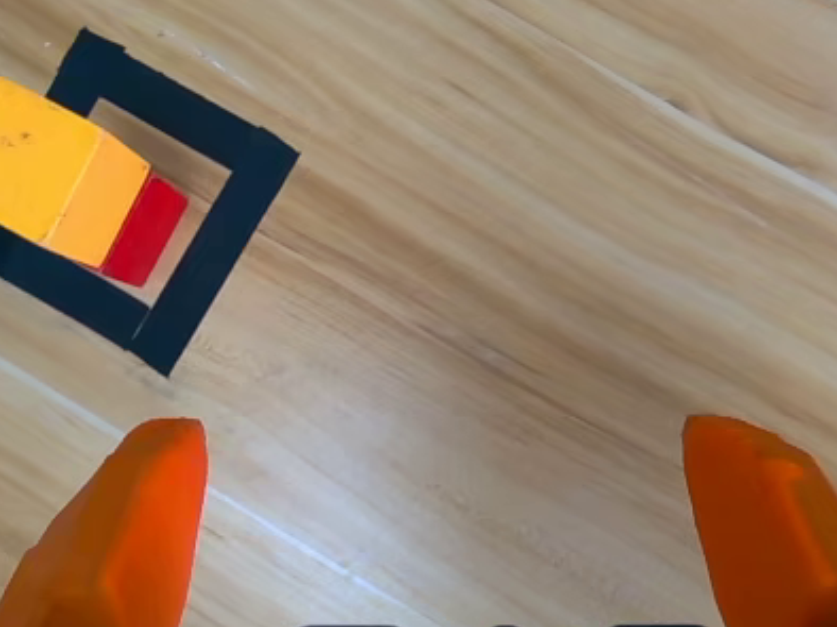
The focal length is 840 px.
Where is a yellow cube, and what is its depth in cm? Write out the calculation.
Pixel: (37, 168)
Edges: (15, 232), (76, 115)
Size in pixels = sqrt((76 - 15)**2 + (232 - 115)**2) = 132 px
Physical size ~ 3.9 cm
Depth = focal length * physical size / size in pixels = 840 * 3.9 / 132 = 24.8 cm
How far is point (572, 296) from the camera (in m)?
0.320
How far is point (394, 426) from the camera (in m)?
0.323
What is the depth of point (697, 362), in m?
0.317
